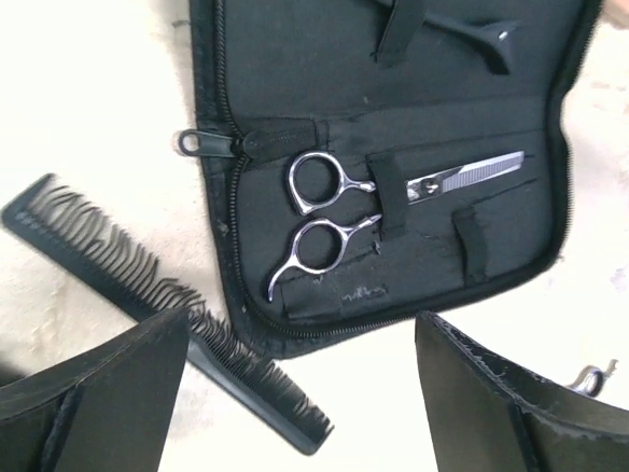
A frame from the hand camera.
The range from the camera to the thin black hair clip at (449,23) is 20 centimetres.
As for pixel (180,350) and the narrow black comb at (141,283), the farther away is the narrow black comb at (141,283).
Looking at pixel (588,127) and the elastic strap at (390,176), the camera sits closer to the elastic strap at (390,176).
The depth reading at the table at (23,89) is 16 centimetres.
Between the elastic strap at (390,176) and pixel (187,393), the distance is 13 centimetres.
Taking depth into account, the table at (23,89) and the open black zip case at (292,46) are 10 centimetres apart.
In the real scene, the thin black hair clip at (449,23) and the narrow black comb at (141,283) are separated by 17 centimetres, point to point.
